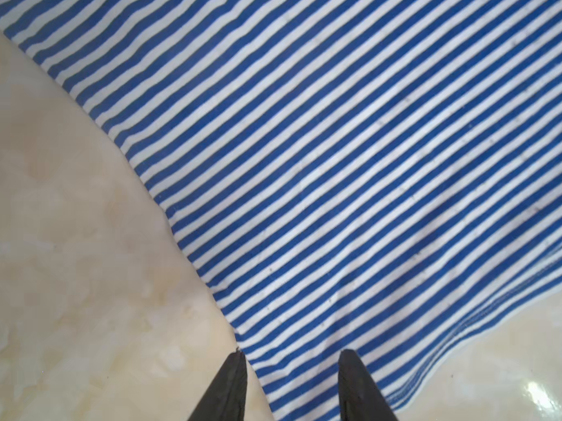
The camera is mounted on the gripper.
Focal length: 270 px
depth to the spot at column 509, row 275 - 16.5 cm
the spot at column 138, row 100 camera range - 16.0 cm
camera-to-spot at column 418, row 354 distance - 17.0 cm
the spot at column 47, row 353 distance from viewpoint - 17.3 cm
